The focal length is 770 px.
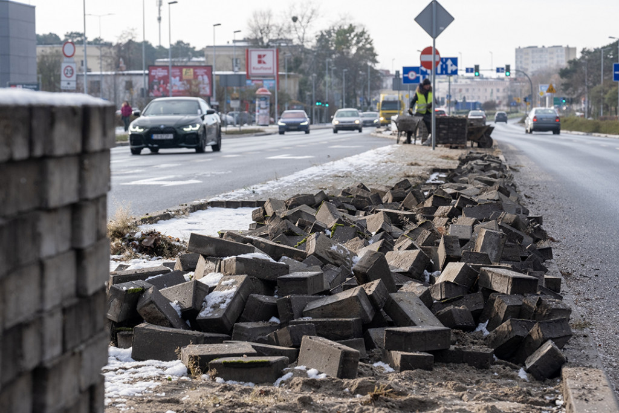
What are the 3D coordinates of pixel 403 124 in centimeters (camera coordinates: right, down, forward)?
(296, -259, 2427)

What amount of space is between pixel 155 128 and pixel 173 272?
1675 centimetres

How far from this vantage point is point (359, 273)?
447 cm

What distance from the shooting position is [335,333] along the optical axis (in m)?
3.75

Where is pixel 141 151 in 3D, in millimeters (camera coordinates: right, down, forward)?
(-5349, -1754, 24547)

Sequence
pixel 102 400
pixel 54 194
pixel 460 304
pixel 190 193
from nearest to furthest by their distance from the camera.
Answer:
pixel 54 194 → pixel 102 400 → pixel 460 304 → pixel 190 193

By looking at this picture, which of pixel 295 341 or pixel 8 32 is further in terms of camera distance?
pixel 8 32

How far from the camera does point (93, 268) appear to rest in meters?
1.78

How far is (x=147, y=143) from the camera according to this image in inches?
827

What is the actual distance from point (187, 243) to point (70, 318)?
4.62 metres

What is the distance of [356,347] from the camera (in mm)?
3633

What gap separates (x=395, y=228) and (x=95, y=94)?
236 ft

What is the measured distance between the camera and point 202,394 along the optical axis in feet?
9.91

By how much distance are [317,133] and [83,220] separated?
45.6 metres

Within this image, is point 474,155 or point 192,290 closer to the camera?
point 192,290

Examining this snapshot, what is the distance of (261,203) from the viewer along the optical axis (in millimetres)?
9055

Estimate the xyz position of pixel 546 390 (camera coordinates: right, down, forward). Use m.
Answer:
(1.01, 0.79, 3.28)

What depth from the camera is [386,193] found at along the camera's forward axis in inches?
350

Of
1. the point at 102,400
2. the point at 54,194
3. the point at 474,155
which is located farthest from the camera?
the point at 474,155

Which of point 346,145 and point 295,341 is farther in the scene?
point 346,145

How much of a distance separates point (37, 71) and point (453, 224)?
66815 mm

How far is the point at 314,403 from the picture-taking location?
116 inches

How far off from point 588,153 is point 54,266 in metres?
24.1
